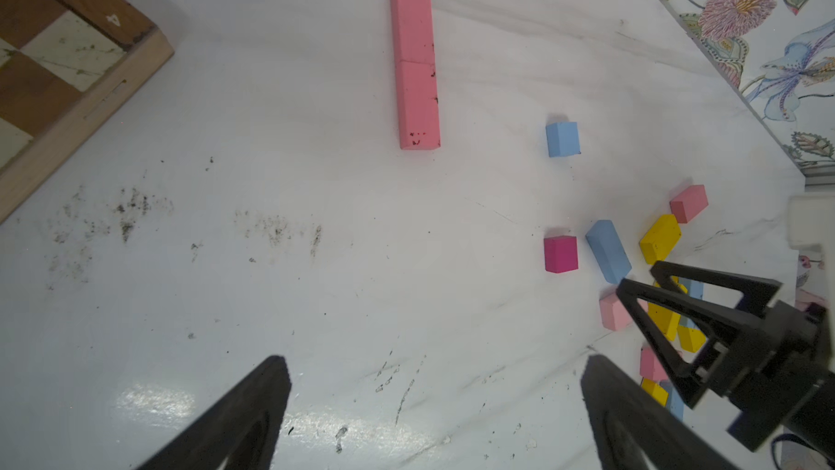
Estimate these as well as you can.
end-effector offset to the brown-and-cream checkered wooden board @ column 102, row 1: left by 15.9 centimetres; up by 10.0 centimetres; forward by 10.8 centimetres
